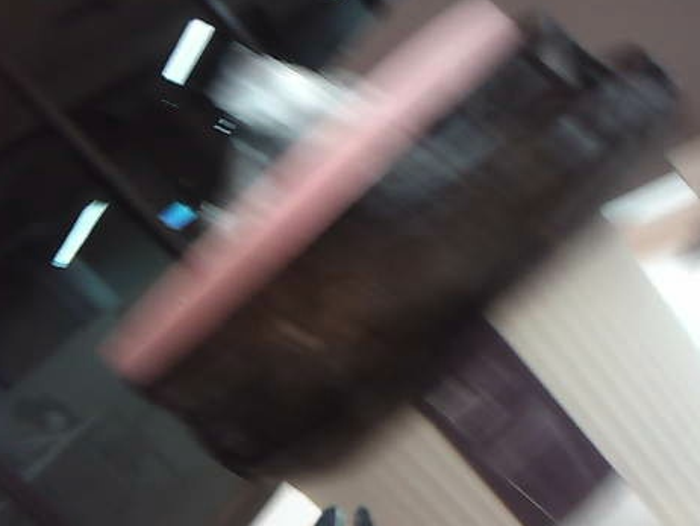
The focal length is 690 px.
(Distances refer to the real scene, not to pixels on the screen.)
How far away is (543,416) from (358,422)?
7.5cm

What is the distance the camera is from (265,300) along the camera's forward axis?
23.6cm

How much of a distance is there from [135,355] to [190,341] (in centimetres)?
3.4

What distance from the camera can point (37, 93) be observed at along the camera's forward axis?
121.72 inches

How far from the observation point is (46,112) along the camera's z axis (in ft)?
10.122

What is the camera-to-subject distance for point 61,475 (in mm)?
2706

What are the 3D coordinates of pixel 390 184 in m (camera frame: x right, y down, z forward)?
(0.013, -0.026, 0.228)

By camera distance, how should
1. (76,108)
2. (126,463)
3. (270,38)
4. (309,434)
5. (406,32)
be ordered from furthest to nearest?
(270,38)
(76,108)
(126,463)
(406,32)
(309,434)

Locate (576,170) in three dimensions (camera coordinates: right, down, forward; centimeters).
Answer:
(8.2, -3.3, 24.3)

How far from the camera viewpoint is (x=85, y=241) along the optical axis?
10.201ft

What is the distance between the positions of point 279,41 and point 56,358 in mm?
2107

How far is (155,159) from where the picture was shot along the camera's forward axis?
11.107ft

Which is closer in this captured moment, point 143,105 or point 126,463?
point 126,463

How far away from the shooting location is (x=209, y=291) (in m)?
0.241

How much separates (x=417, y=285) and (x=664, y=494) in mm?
152

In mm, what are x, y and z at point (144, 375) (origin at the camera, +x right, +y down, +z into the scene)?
(-79, 43, 276)

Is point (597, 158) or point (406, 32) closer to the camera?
point (597, 158)

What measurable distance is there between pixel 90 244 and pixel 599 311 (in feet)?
10.132

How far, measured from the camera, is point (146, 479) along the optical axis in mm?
2839

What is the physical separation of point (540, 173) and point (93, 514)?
2.846m

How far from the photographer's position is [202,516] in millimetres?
2907

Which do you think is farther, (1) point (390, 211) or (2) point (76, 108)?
(2) point (76, 108)

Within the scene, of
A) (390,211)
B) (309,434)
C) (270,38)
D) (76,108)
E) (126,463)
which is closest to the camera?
(390,211)
